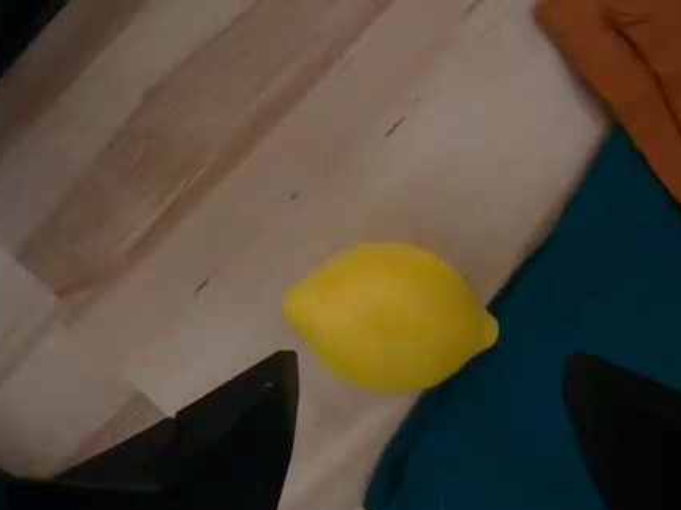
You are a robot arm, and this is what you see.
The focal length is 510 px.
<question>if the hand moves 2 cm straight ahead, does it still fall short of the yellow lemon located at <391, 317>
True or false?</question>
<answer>true</answer>
